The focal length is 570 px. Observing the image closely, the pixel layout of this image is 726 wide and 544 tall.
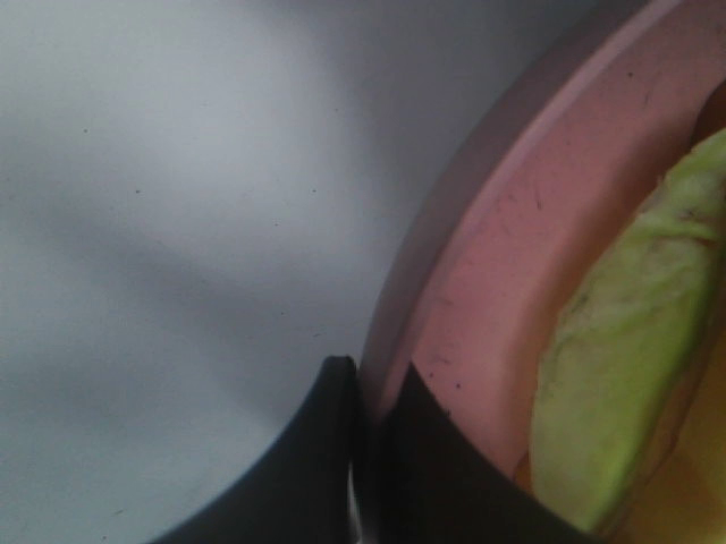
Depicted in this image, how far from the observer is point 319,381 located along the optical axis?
0.103 metres

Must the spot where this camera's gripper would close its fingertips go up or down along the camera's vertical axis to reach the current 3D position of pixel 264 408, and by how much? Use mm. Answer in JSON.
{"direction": "down", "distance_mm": 43}

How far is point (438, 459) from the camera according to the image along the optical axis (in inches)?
3.08

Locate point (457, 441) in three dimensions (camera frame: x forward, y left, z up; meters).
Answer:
(0.084, -0.014, -0.028)

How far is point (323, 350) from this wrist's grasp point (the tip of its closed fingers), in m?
0.149

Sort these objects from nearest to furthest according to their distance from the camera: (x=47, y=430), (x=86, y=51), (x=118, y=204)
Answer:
(x=86, y=51) → (x=118, y=204) → (x=47, y=430)

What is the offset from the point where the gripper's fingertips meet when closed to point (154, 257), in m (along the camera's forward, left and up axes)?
(0.100, 0.081, 0.029)

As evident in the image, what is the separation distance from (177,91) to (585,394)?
16.4 centimetres

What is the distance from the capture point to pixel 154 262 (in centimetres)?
22.1

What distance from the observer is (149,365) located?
23.6 cm

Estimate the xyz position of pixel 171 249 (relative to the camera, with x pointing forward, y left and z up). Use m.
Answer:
(0.222, 0.074, 0.000)

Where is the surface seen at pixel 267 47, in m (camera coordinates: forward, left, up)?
(0.207, 0.035, 0.074)

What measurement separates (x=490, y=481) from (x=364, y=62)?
0.182 metres

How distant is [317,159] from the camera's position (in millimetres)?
230

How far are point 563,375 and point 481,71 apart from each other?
6.24 inches

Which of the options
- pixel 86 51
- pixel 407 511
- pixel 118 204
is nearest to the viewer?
pixel 407 511

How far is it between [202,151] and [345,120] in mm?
57

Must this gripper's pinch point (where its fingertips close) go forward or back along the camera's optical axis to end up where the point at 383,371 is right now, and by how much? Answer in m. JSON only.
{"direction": "back", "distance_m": 0.026}

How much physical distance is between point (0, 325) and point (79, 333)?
2.6cm

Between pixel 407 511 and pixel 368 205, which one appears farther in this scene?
pixel 368 205

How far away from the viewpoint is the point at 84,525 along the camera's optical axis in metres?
0.253

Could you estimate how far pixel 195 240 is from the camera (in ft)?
0.735

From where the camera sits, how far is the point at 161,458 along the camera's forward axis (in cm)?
25.6

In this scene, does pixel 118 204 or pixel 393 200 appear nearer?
pixel 118 204

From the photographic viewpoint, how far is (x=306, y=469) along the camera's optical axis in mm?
75

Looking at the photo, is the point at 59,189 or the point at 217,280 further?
the point at 217,280

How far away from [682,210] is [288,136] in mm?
147
